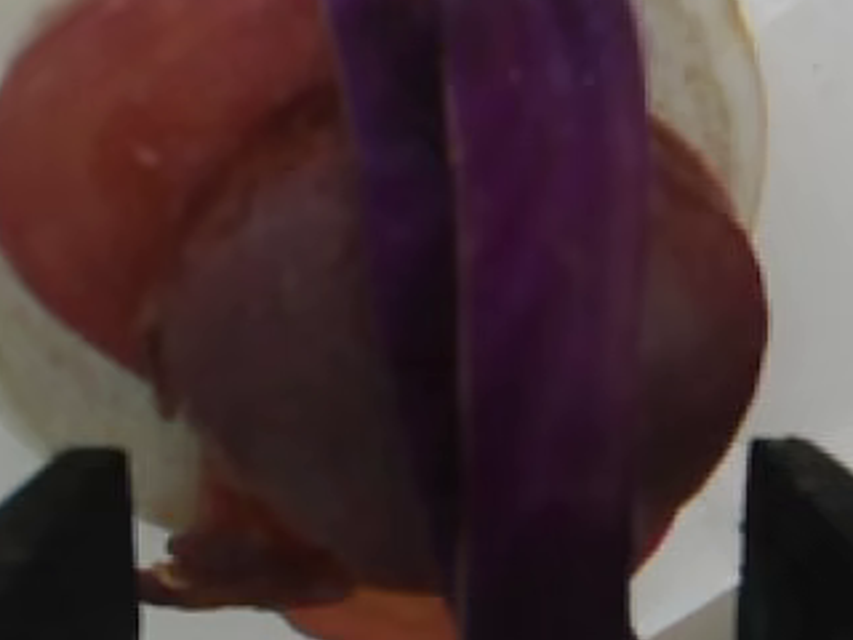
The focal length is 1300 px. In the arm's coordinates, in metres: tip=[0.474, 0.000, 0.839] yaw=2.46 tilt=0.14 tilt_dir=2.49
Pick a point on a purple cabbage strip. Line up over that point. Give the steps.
Purple cabbage strip: pixel (521, 404)
Where the gripper would land: (443, 539)
Offset right in the image ≈ 0.005 m
Offset up in the image ≈ 0.019 m
Image right, in the arm's axes = (cos(yaw), sin(yaw)) = (cos(2.46), sin(2.46)) = (-0.777, 0.630)
Image up, in the arm's axes = (-sin(yaw), cos(yaw)) = (-0.630, -0.777)
Move = offset right × image right + offset up × image up = 0.005 × (-0.777, 0.630) + 0.019 × (-0.630, -0.777) = (-0.016, -0.012) m
Goal = tip + move = (0.474, 0.000) + (-0.016, -0.012) = (0.458, -0.012) m
Length of the move = √((-0.016)² + (-0.012)²) = 0.02000 m
Already lined up (within 0.02 m)? 0.02000 ≥ 0.02, so no
